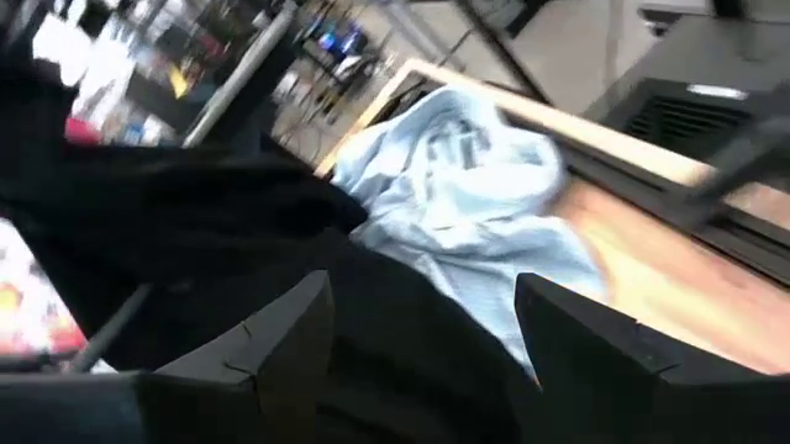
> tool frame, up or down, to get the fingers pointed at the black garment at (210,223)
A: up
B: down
B
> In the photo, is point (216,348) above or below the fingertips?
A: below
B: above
A
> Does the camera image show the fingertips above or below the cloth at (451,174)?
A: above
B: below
B
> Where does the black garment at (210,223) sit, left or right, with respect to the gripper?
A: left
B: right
A
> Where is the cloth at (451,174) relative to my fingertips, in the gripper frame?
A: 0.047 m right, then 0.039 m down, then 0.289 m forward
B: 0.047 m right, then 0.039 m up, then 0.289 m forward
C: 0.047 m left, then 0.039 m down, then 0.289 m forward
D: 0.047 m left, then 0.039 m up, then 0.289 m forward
A
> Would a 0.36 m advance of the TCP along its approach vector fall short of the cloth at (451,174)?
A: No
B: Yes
A
